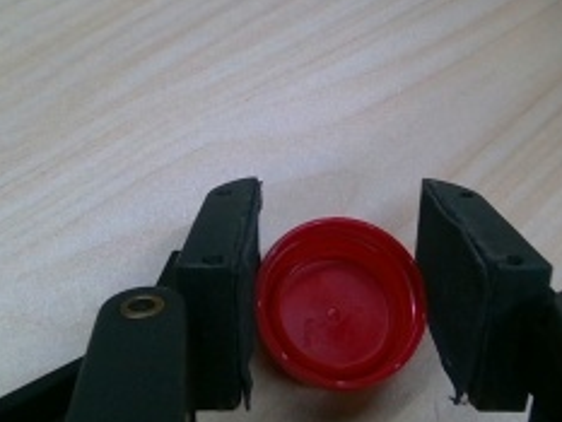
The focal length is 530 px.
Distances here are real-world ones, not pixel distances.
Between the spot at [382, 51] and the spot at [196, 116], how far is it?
5.4 cm.
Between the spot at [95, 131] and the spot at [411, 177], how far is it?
7.6 cm.
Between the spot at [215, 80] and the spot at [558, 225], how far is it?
9.1 cm.
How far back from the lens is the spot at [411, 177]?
12.4 cm.
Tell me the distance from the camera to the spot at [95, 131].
12.7 cm.
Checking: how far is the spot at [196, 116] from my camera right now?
12.9 cm.
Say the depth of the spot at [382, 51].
14.1 cm.
